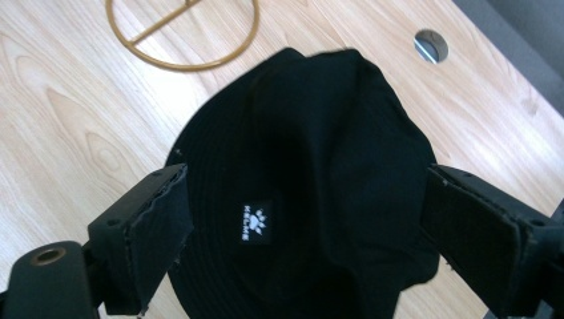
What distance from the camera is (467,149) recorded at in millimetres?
351

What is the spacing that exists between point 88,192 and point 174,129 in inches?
3.66

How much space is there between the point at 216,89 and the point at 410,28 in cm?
26.6

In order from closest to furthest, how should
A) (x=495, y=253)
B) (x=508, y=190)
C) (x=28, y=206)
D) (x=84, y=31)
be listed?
(x=495, y=253), (x=28, y=206), (x=84, y=31), (x=508, y=190)

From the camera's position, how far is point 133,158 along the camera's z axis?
268 millimetres

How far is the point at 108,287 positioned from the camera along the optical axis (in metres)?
0.063

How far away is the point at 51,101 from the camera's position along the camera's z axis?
10.45 inches

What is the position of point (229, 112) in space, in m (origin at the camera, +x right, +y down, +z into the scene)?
(-0.052, -0.047, 0.289)

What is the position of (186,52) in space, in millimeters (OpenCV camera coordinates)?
(-99, -112, 303)

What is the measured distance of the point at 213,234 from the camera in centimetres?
26.5

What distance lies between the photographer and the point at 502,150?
1.185 ft

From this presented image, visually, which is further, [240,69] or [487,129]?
[487,129]

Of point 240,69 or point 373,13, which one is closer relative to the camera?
point 240,69

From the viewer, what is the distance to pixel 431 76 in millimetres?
365

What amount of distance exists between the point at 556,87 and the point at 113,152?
1716 millimetres

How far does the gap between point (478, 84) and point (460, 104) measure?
0.045 metres

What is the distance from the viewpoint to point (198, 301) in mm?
251
